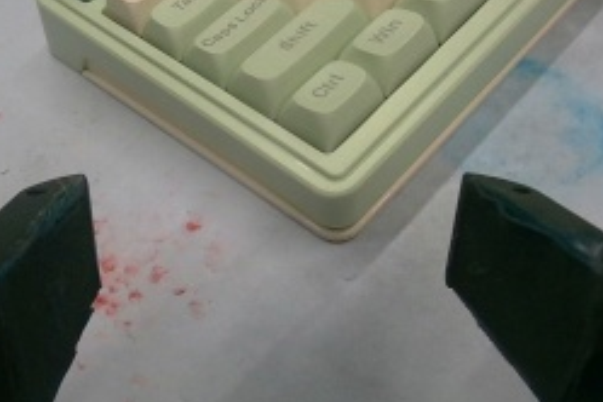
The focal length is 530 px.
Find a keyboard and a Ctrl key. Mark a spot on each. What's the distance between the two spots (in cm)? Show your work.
Keyboard: at (308, 64), depth: about 13.8 cm
Ctrl key: at (335, 102), depth: about 12.8 cm
Difference in the image plane: about 1.4 cm
Depth difference = 13.8 - 12.8 = 1.0 cm
Straight-line distance = sqrt(difference in the image plane^2 + depth difference^2) = sqrt(1.4^2 + 1.0^2) = 1.7 cm
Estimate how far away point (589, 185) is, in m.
0.135
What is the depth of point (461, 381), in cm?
11.7
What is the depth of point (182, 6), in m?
0.155
